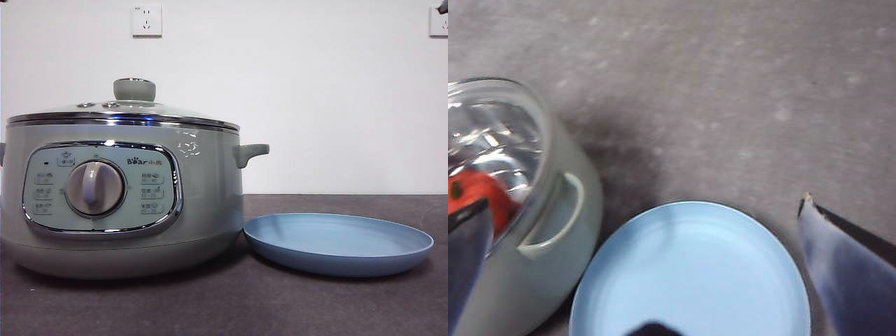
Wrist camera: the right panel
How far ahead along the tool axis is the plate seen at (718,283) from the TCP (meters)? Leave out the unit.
0.199
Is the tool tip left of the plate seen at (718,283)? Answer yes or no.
yes
